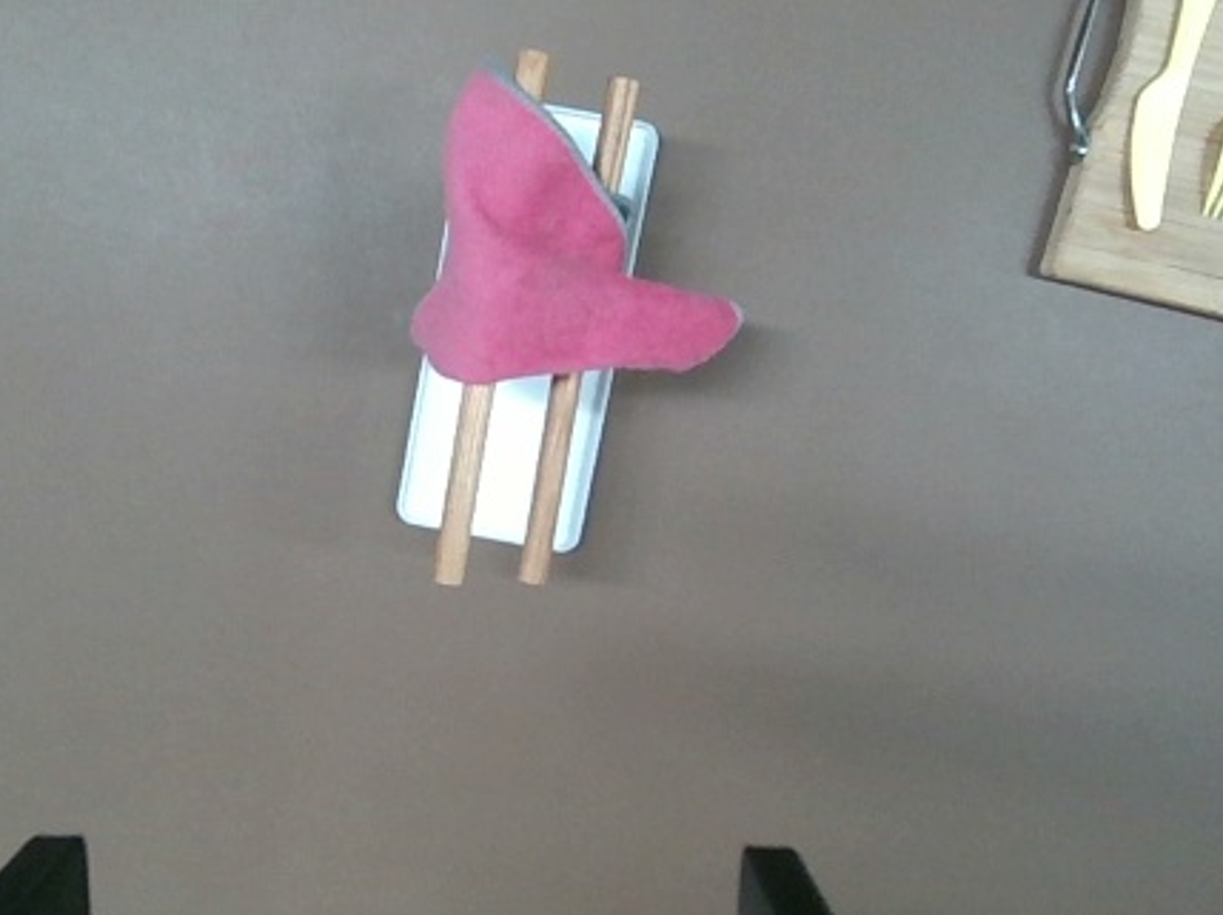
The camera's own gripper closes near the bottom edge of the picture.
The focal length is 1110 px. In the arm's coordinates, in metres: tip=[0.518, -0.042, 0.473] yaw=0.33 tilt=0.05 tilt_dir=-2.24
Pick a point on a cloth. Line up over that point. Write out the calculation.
Cloth: at (551, 266)
Where the gripper would land: (502, 512)
Offset right in the picture ≈ 0.027 m
Offset up in the picture ≈ 0.123 m
Picture right, in the arm's axes = (cos(yaw), sin(yaw)) = (cos(0.33), sin(0.33)) = (0.946, 0.324)
Picture up, in the arm's axes = (-sin(yaw), cos(yaw)) = (-0.324, 0.946)
Move = offset right × picture right + offset up × picture up = 0.027 × (0.946, 0.324) + 0.123 × (-0.324, 0.946) = (-0.014, 0.125) m
Target = tip + move = (0.518, -0.042) + (-0.014, 0.125) = (0.504, 0.083) m
Distance to move = √((-0.014)² + 0.125²) = 0.126 m
Lined up before moving (within 0.02 m)? 0.126 ≥ 0.02, so no
